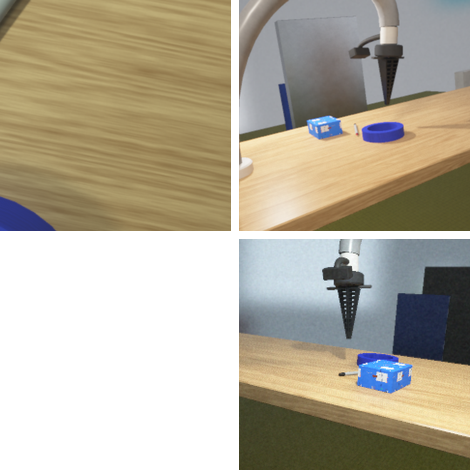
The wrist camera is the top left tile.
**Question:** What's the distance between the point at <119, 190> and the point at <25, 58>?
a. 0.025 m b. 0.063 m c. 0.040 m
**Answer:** b

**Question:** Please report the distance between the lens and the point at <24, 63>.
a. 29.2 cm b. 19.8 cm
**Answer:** b

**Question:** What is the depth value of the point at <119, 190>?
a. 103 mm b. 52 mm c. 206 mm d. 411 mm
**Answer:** c

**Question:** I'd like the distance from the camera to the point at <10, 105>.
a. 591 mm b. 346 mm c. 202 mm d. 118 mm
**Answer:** c

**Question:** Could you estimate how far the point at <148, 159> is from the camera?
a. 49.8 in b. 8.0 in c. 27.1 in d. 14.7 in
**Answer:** b

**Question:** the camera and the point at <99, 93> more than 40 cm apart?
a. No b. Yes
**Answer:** a

